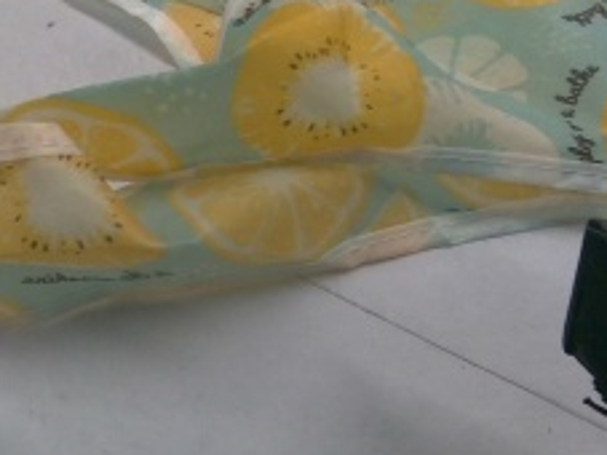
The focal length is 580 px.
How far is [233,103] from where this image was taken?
12.3cm

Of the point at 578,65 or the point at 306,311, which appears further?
the point at 578,65

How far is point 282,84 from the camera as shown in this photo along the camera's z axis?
0.126m

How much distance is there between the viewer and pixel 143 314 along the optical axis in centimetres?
14.5

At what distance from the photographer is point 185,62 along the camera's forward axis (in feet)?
0.608

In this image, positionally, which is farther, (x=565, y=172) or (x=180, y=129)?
(x=565, y=172)

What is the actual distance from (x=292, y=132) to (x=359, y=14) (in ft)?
0.111

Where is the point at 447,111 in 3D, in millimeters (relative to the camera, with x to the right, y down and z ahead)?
(34, -28, 143)

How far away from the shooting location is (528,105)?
165 millimetres

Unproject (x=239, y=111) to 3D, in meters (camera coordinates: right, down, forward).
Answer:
(-0.014, -0.025, 0.124)

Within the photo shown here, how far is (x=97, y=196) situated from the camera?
0.363ft

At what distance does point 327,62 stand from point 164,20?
0.090 m

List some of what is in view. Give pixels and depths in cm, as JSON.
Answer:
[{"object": "fruit-print bag", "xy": [300, 84], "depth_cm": 12.8}]

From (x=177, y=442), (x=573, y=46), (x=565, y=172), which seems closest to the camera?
(x=177, y=442)

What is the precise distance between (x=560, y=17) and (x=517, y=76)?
27 mm

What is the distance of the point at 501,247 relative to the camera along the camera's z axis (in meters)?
0.159

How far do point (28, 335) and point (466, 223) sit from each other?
4.60 inches

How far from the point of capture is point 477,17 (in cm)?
18.9
